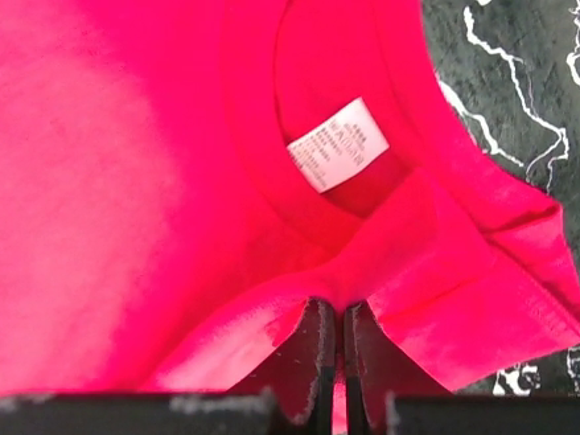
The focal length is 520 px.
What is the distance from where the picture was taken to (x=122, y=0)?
18.7 centimetres

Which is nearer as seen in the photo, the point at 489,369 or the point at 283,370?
the point at 283,370

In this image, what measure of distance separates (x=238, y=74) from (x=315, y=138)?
0.119 ft

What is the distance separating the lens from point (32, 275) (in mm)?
246

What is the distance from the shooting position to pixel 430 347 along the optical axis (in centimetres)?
23.2

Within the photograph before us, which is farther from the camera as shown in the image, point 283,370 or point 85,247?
point 85,247

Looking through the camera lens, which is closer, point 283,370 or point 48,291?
point 283,370

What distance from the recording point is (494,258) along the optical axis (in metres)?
0.21

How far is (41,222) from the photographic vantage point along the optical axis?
23.3 centimetres

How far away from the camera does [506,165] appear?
0.674 ft

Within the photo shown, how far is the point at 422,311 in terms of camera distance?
225mm

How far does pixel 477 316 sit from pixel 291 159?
0.11m

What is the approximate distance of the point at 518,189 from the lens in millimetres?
207

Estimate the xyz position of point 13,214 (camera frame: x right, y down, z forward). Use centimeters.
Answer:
(-11.6, -0.1, 23.2)

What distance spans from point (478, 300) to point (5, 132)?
0.671 feet

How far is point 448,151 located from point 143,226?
0.432ft

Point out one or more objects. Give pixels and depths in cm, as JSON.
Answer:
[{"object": "collar", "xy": [315, 197], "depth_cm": 21.3}, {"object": "white label", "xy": [337, 144], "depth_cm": 20.2}]

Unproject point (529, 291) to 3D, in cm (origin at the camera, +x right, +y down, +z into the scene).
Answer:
(10.3, 3.2, 21.2)
